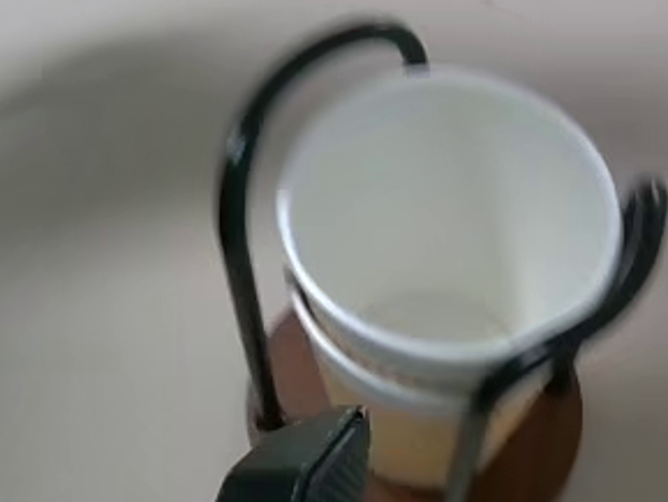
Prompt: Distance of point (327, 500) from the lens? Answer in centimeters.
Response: 7.9 centimeters, roughly.

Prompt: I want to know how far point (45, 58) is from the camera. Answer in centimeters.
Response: Looks like 36.4 centimeters.

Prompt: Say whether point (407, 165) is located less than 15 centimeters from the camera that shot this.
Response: no

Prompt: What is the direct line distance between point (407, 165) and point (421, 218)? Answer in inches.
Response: My estimate is 0.7 inches.

